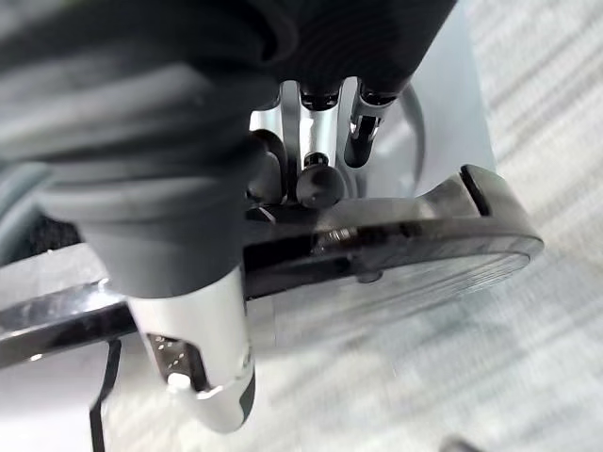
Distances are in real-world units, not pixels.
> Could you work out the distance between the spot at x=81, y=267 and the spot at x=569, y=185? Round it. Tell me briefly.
Just about 57 cm.
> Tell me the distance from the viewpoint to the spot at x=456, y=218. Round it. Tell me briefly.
About 12 cm.
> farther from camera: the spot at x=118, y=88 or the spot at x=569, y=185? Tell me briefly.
My answer is the spot at x=569, y=185.
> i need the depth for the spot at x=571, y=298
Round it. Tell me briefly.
Looks like 40 cm.
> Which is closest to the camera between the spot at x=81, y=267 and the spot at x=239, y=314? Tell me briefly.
It's the spot at x=239, y=314.
